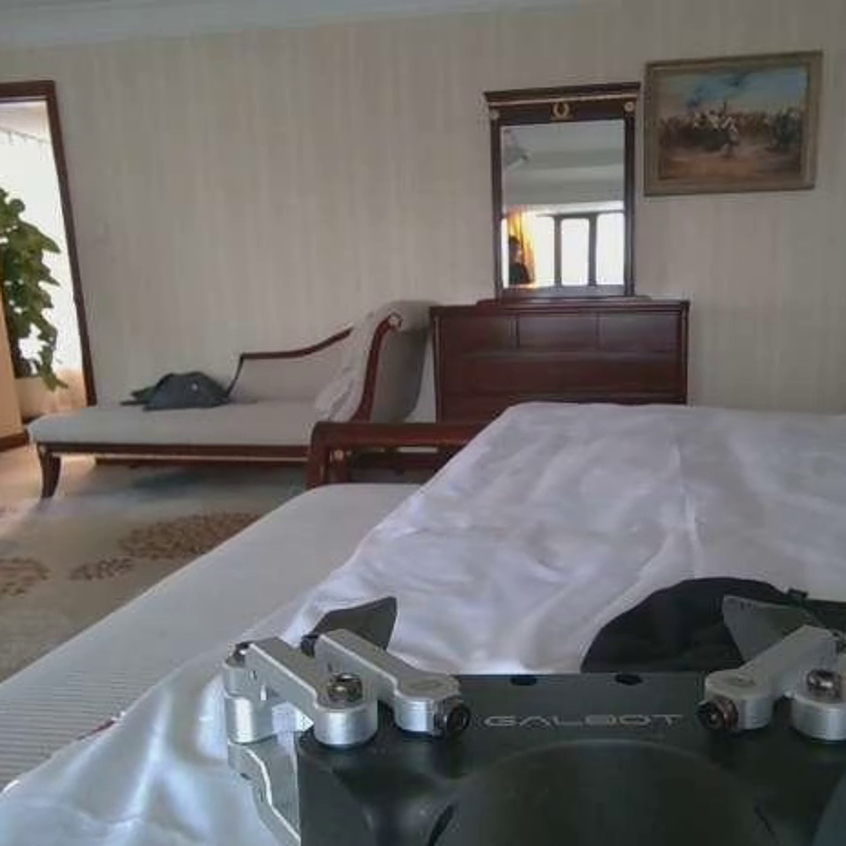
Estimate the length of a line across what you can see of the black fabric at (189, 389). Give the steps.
Real span ≈ 50.4 cm
Edge pixels: (131, 393), (224, 388)
Span in the image = sqrt((224 - 131)^2 + (393 - 388)^2) = 93 px
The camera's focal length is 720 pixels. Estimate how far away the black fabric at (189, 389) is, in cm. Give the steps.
Distance = focal length * real span / span in the image = 720 * 50.4 / 93 = 390.2 cm
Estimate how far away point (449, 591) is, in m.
0.670
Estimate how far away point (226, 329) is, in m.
3.831
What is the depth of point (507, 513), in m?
0.917
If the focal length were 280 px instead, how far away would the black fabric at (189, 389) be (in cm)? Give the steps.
Distance = focal length * real span / span in the image = 280 * 50.4 / 93 = 151.7 cm
